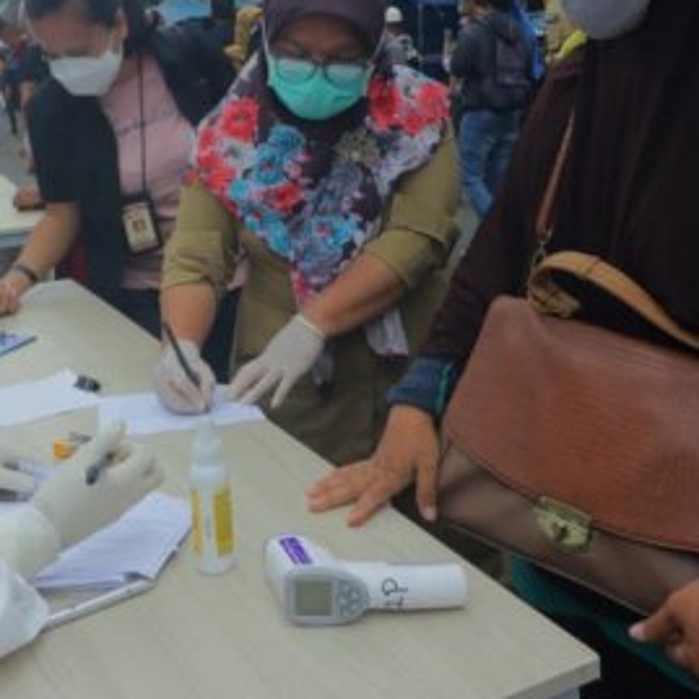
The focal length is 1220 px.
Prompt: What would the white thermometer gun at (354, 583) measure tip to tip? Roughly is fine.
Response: 0.16 metres

